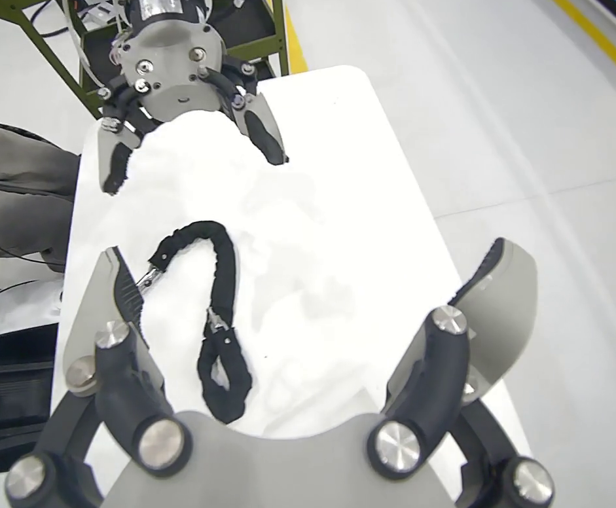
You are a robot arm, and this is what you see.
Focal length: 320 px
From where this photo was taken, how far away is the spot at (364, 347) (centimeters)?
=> Close to 42.6 centimeters.
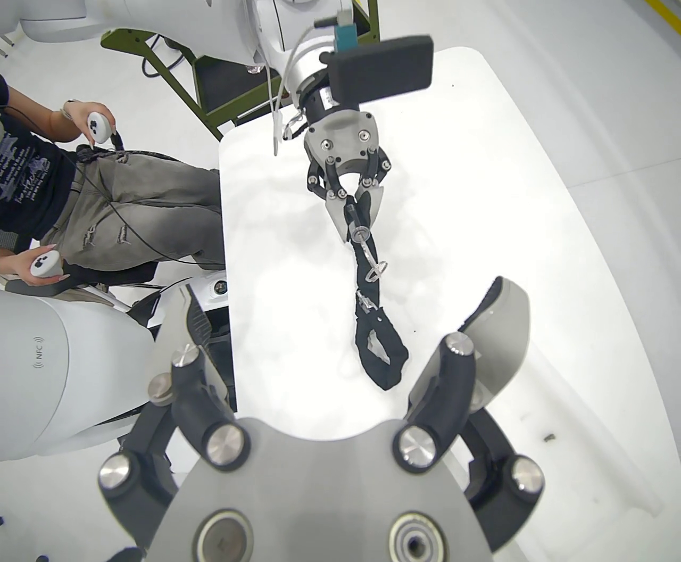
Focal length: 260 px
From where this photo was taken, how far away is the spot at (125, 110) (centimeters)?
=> Close to 184.9 centimeters.
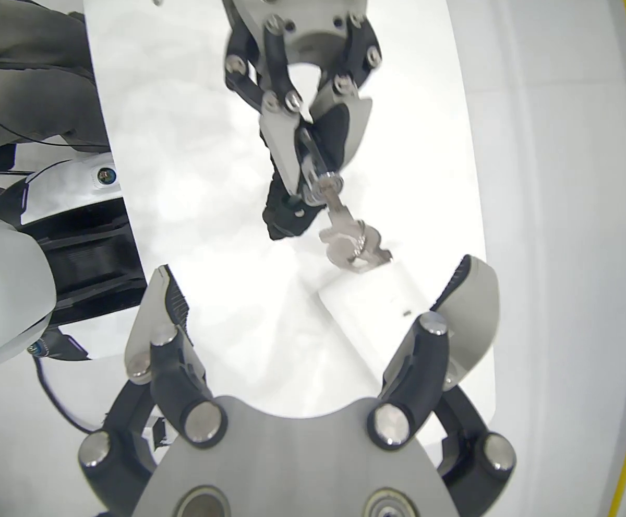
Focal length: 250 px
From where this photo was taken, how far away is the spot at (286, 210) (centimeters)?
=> Close to 17.9 centimeters.
